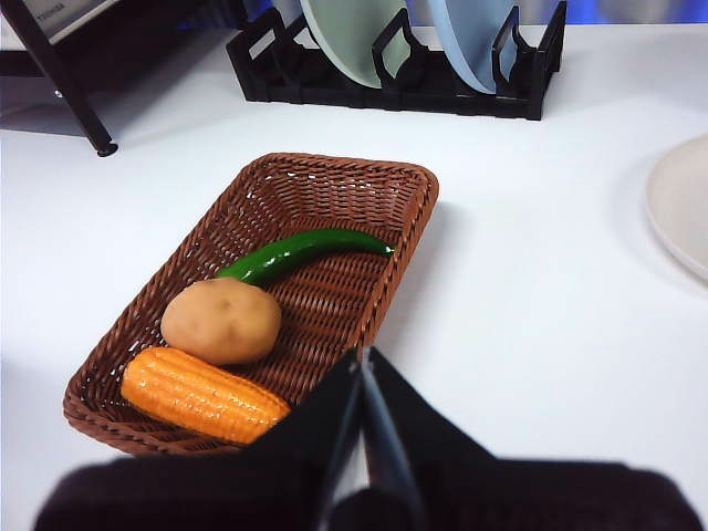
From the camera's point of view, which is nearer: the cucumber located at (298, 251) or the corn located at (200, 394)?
the corn
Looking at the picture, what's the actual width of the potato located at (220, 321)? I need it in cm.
8.1 cm
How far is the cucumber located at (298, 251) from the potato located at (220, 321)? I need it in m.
0.104 m
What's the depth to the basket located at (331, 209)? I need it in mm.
482 mm
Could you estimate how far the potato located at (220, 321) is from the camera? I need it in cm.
34.3 cm
